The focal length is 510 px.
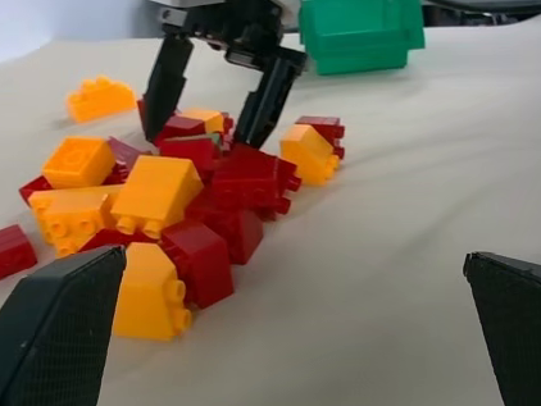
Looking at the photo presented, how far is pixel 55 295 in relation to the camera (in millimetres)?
69

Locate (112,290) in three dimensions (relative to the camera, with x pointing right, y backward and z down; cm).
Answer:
(-3.0, -9.4, 1.6)

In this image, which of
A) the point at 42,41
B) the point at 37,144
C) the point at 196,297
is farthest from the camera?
the point at 42,41

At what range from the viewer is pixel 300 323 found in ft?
0.712

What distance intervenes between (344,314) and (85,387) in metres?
0.157

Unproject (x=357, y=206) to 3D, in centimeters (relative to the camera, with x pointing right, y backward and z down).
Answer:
(5.1, -30.0, 0.3)

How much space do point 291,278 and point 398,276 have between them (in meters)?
0.051

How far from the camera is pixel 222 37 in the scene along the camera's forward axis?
0.305 m

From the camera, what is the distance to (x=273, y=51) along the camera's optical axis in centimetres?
31.8

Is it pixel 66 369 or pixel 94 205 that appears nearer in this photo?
pixel 66 369

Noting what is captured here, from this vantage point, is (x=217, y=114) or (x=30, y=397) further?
(x=217, y=114)

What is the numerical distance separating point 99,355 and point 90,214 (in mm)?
176

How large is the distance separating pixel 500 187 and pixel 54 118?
16.22 inches

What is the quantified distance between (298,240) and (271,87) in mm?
103

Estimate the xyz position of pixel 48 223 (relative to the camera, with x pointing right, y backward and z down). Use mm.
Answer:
(-115, -257, 11)

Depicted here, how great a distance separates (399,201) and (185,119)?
0.490ft

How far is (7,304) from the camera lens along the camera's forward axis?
0.068 meters

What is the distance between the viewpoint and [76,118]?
0.481 m

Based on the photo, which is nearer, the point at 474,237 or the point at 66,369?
the point at 66,369

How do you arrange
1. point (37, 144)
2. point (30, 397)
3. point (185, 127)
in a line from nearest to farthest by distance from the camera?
point (30, 397)
point (185, 127)
point (37, 144)

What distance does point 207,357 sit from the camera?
0.203m

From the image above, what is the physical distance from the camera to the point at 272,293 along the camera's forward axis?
9.31 inches

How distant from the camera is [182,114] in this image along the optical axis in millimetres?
358
